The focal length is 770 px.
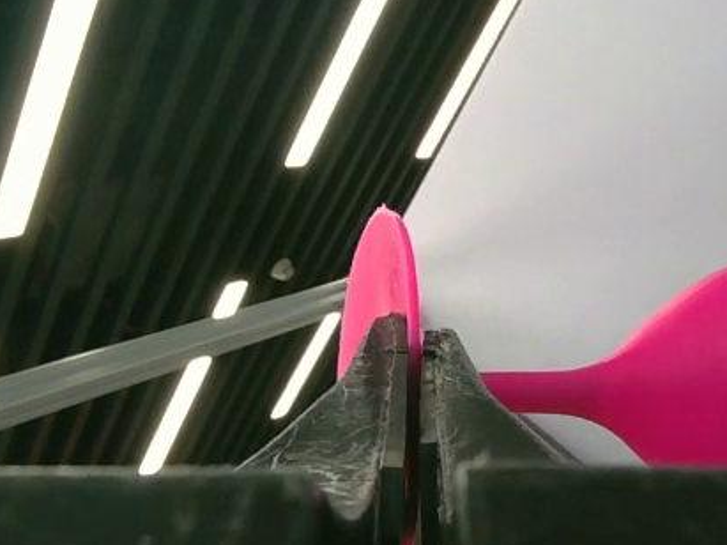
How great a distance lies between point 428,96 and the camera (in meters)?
2.999

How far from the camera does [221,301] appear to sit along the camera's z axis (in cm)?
283.0

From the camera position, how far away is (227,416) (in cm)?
353.1

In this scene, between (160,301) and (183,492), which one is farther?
(160,301)

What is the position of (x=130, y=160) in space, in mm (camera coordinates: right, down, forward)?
(-629, -307, 2131)

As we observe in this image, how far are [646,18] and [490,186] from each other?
0.847ft

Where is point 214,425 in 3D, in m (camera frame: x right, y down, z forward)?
(-0.652, 0.679, 3.503)

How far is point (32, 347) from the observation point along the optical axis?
2.314 m

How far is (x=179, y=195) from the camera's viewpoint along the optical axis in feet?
7.693

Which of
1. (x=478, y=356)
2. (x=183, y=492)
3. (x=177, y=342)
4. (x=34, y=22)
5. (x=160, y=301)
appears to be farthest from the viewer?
(x=160, y=301)

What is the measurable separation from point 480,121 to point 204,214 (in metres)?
1.707

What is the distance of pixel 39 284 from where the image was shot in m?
2.178

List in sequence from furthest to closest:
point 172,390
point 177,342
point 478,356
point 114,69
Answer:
point 172,390, point 114,69, point 478,356, point 177,342

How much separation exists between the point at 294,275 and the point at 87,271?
3.185ft

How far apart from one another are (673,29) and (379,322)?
0.739 meters

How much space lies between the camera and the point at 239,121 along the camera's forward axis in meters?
2.331

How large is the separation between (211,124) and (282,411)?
1905 mm

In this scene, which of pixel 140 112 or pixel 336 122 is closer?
pixel 140 112

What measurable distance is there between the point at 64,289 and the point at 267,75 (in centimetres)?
85.0

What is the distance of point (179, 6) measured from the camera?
1934 millimetres

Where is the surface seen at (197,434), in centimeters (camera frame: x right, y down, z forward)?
(-71.8, 70.5, 344.7)

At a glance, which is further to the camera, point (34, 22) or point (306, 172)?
point (306, 172)

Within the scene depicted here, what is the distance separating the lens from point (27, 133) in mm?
1807
